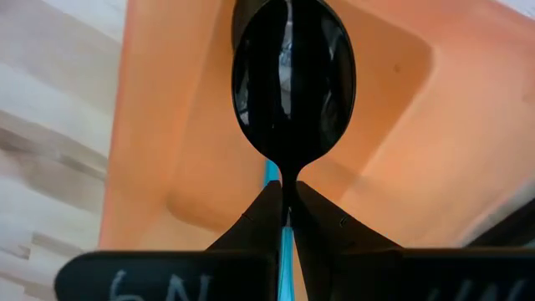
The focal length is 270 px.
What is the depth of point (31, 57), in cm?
14.7
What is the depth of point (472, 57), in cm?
13.0
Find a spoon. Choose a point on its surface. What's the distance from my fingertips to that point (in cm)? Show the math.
Where the fingertips would meet: pixel (292, 194), depth ≈ 10.9 cm
Spoon: pixel (294, 78), depth ≈ 8.8 cm
Ahead = object depth - fingertip depth = 8.8 - 10.9 = -2.1 cm
Right of the fingertips ≈ -0.1 cm
Down from the fingertips ≈ -4.1 cm
Straight-line distance = √(ahead² + right² + down²) = √((-2.1)² + (-0.1)² + (-4.1)²) = 4.6 cm
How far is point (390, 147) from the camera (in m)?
0.157
